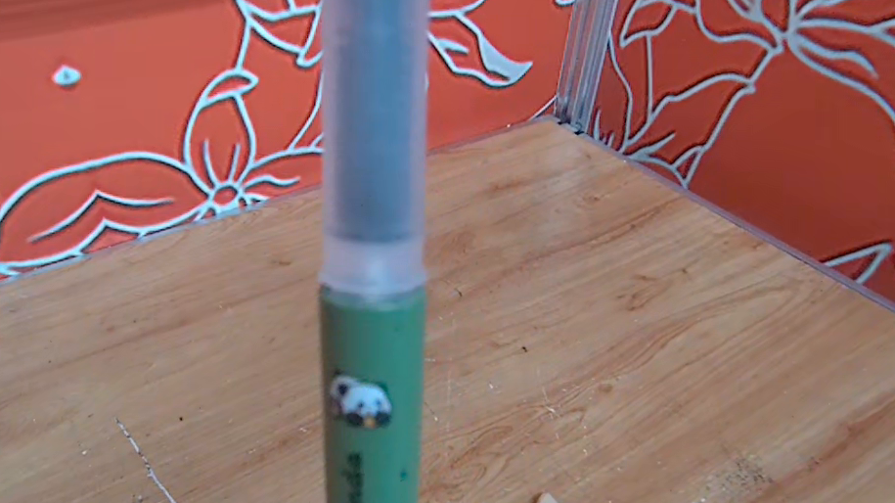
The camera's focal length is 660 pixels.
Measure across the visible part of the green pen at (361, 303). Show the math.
Real size ≈ 1.1 cm
Opposite edges: (320, 303), (424, 303)
Size in the image = 424 - 320 = 104 px
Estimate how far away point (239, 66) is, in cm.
59.5
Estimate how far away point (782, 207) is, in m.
0.670
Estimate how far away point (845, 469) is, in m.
0.415
